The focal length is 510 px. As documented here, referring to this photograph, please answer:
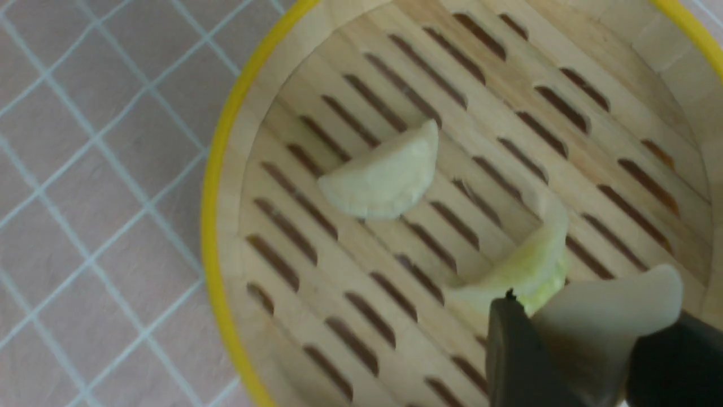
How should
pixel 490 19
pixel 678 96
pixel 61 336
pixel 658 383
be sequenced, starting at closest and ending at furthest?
pixel 658 383 → pixel 678 96 → pixel 490 19 → pixel 61 336

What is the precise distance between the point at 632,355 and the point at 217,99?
242 mm

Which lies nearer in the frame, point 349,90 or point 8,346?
point 349,90

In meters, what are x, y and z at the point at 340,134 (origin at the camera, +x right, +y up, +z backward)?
(-0.015, 0.038, -0.244)

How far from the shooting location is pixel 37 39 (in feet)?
0.974

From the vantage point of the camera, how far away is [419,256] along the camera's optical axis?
233 millimetres

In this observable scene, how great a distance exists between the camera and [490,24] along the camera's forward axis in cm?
24.8

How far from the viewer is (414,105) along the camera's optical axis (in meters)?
0.247

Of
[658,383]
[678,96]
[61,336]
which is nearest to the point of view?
[658,383]

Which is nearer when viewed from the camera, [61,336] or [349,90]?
[349,90]

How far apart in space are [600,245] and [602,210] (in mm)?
16

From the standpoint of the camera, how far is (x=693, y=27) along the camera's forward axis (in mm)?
207

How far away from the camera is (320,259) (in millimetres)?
235

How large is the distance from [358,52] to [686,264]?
0.582 ft

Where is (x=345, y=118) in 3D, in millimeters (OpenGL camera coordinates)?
(-13, 46, -249)

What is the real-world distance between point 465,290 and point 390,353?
4.3 centimetres

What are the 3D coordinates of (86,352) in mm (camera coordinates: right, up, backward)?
(-150, -73, -270)

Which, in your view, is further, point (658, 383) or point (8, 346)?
point (8, 346)

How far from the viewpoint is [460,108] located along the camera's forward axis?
245 mm

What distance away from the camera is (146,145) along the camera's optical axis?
11.10 inches

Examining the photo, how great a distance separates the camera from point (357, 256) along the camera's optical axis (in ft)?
0.772

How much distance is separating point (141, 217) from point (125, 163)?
32 mm

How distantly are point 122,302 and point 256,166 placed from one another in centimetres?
10.8
